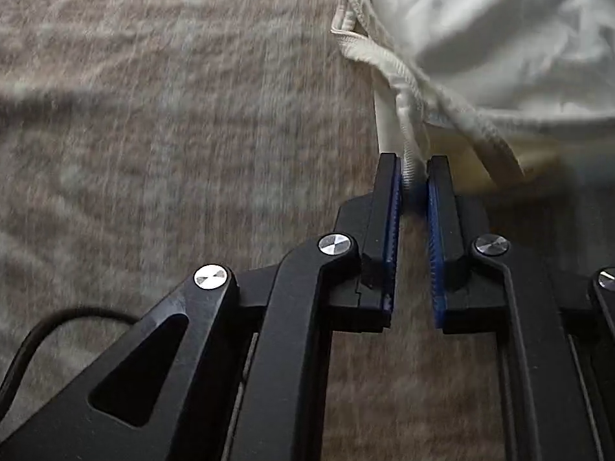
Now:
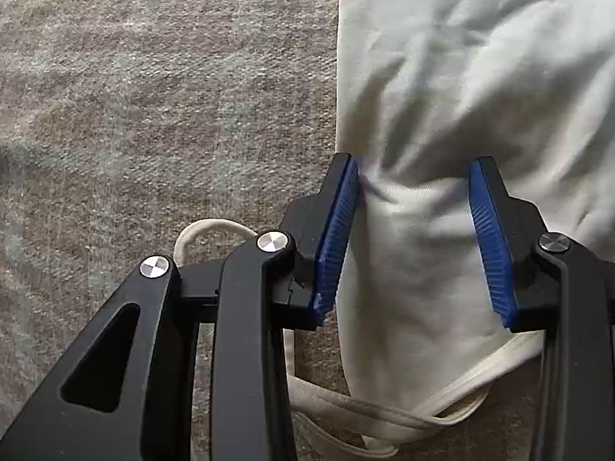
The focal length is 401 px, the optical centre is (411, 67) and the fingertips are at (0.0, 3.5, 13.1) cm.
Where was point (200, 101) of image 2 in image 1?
[250, 52]
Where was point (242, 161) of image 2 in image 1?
[284, 93]
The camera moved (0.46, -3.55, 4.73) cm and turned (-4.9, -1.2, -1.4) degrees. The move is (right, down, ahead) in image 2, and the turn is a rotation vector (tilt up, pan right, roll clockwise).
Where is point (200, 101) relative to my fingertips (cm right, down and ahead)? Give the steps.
Match in image 1: (250, 52)
Lens distortion: noticeable, but triangulation still works here
With the camera's turn undone = (250, 52) rotated by (4.9, 1.2, 1.4) degrees = (259, 14)
Shift in y = 14 - 101 = -87 px
Pixels from centre = 14 - 67 = -53 px
Depth = (focal length · move down - pixels from centre · move ahead) / shift = (401 · (-3.55) - (-53) · 4.73) / (-87) = (-1423.55 - (-250.69)) / (-87) = -1172.86 / (-87) = 13.5 cm
Right of the camera ≈ -8.0 cm
Down from the camera ≈ 1.3 cm
From the fingertips = (right, down, depth) - fingertips = (-8.0, 1.3, 13.5) - (0.0, 3.5, 13.1) = (-8.0, -2.2, 0.4) cm
Is that point where the fingertips would close? no
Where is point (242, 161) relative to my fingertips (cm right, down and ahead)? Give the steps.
Match in image 1: (284, 93)
Lens distortion: noticeable, but triangulation still works here
With the camera's turn undone = (284, 93) rotated by (4.9, 1.2, 1.4) degrees = (293, 56)
Shift in y = 56 - 161 = -105 px
Pixels from centre = 56 - 67 = -11 px
Depth = (focal length · move down - pixels from centre · move ahead) / shift = (401 · (-3.55) - (-11) · 4.73) / (-105) = (-1423.55 - (-52.03)) / (-105) = -1371.52 / (-105) = 13.1 cm
Right of the camera ≈ -6.0 cm
Down from the camera ≈ 3.3 cm
From the fingertips = (right, down, depth) - fingertips = (-6.0, 3.3, 13.1) - (0.0, 3.5, 13.1) = (-6.0, -0.2, 0.0) cm
Is that point where the fingertips would close? no
